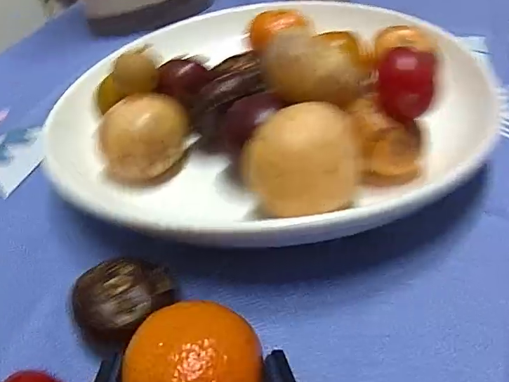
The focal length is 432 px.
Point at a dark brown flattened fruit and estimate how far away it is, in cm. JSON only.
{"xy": [123, 300], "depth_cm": 15.2}
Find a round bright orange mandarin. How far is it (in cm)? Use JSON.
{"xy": [191, 381], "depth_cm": 9.9}
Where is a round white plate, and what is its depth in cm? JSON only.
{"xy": [474, 160], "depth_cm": 13.6}
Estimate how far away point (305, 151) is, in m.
0.146
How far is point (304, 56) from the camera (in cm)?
16.3
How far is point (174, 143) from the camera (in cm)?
20.2
